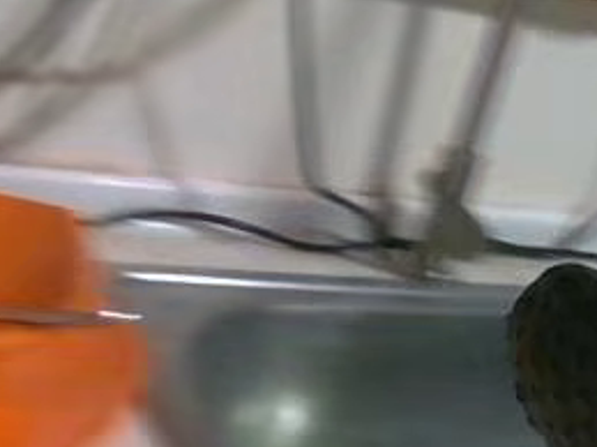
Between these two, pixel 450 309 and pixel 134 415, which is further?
pixel 450 309

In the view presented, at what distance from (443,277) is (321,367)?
4.82 inches

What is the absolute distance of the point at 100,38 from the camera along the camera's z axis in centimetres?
57.2

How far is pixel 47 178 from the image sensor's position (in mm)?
581

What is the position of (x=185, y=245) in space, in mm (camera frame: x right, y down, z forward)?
(-74, 15, 609)

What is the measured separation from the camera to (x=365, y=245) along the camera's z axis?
0.68m

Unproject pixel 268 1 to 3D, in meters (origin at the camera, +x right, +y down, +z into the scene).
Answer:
(-0.021, -0.144, 0.614)

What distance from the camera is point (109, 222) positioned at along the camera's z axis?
59.9 centimetres

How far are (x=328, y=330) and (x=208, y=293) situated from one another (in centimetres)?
8.5

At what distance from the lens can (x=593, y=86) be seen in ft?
2.47

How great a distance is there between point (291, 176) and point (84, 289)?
12.38 inches

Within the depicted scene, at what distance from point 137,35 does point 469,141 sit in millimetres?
228

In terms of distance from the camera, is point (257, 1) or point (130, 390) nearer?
point (130, 390)

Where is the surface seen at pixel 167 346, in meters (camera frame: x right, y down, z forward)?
(-0.067, 0.063, 0.473)

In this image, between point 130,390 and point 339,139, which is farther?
point 339,139

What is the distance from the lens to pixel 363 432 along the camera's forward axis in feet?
2.06

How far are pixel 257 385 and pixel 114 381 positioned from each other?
0.17m

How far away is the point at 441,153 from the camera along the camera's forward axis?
654 millimetres

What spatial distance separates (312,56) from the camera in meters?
0.64

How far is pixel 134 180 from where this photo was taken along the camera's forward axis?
61.5 centimetres

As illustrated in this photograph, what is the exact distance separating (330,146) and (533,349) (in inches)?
22.65
